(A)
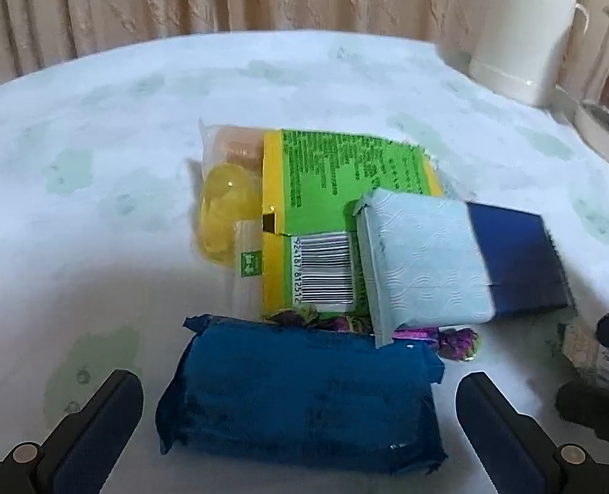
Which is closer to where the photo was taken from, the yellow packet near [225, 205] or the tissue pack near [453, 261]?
tissue pack

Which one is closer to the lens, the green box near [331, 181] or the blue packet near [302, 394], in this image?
blue packet

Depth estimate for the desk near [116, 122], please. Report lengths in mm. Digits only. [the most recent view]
293

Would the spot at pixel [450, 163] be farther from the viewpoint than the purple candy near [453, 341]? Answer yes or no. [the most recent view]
Yes

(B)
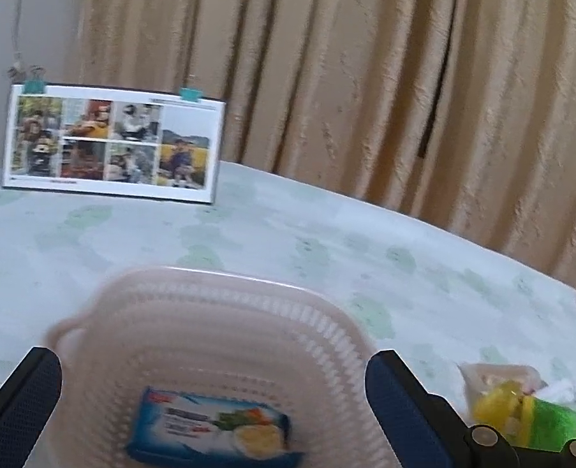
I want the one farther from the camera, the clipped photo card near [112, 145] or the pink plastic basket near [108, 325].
clipped photo card

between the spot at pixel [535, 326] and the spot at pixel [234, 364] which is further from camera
spot at pixel [535, 326]

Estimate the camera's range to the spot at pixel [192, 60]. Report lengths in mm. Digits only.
945

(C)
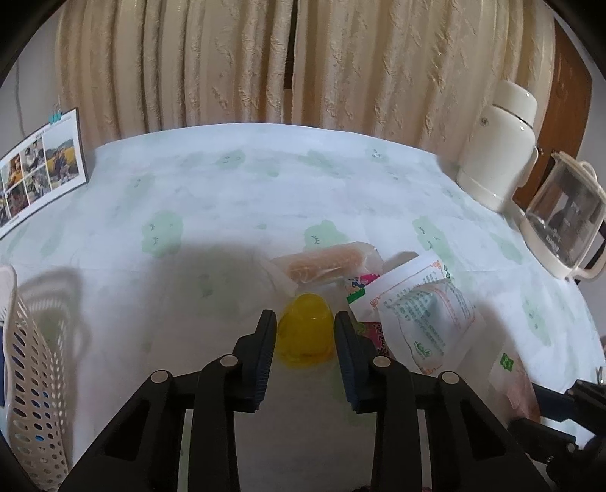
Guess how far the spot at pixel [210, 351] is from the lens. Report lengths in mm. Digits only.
123

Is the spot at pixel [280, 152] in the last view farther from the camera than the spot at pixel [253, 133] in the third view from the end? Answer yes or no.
Yes

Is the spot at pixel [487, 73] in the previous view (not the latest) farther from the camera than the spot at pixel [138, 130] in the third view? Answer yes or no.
Yes

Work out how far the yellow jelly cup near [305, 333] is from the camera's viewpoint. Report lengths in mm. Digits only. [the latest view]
109

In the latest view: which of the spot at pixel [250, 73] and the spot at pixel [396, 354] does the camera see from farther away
spot at pixel [250, 73]

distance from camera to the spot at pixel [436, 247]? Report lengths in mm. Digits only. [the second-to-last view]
572

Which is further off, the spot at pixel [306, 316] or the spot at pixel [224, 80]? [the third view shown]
spot at pixel [224, 80]

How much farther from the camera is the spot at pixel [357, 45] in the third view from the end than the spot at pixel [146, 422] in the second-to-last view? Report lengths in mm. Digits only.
250

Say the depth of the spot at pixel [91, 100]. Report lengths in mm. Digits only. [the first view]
336

